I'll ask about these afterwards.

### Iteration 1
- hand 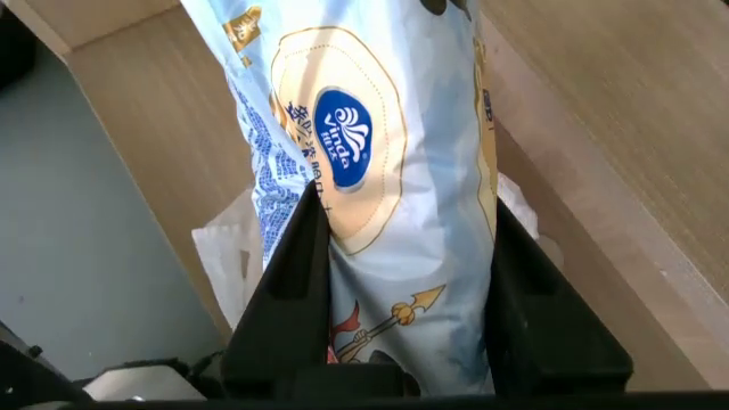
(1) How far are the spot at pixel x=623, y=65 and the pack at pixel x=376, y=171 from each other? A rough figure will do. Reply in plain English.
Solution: It's about 12 inches.

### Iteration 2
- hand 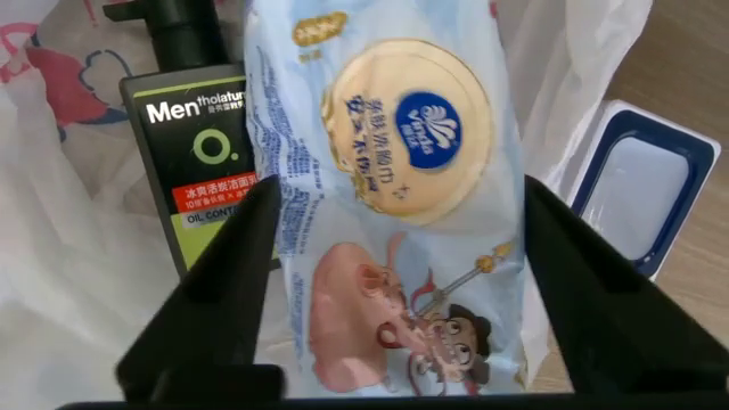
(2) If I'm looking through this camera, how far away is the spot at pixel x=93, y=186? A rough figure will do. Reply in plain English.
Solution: 7 inches or so.
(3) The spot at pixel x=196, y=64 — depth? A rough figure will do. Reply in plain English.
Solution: Approximately 6 inches.
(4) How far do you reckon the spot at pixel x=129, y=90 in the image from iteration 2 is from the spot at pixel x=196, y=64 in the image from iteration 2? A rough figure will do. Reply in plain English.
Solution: Somewhere around 1 inch.
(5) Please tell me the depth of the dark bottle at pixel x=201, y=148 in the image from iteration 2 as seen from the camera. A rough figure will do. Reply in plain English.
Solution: I'd say 6 inches.
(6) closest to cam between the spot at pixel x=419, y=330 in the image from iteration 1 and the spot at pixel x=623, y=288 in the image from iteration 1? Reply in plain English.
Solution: the spot at pixel x=419, y=330 in the image from iteration 1
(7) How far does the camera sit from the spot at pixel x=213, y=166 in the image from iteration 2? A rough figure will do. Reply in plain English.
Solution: 6 inches or so.
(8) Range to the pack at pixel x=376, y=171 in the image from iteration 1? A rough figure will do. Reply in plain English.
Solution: The pack at pixel x=376, y=171 in the image from iteration 1 sits about 3 inches away.
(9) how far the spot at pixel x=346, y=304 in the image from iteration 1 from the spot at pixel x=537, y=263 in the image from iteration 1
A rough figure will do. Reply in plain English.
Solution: Around 2 inches, point to point.
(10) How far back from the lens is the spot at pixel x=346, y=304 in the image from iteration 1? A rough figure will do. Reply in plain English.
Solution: That's 4 inches.
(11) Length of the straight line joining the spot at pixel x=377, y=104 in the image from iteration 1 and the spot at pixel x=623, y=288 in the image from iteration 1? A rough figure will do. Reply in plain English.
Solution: 21 inches or so.
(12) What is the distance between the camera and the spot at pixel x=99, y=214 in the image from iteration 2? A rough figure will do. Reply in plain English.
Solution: Roughly 7 inches from the viewpoint.
